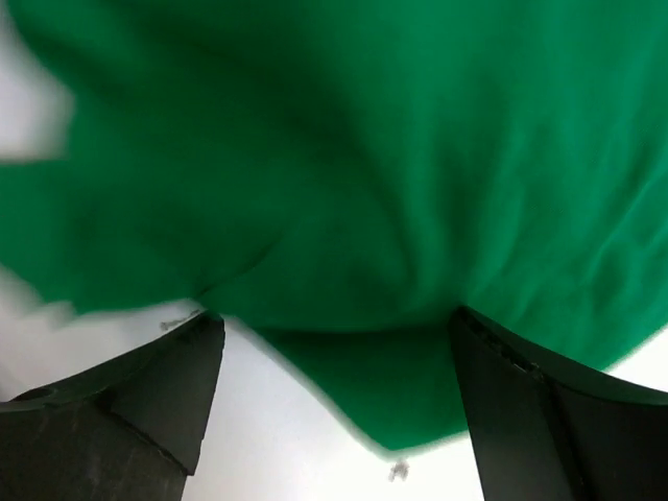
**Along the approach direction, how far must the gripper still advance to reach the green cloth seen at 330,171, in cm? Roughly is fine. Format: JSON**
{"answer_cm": 3}

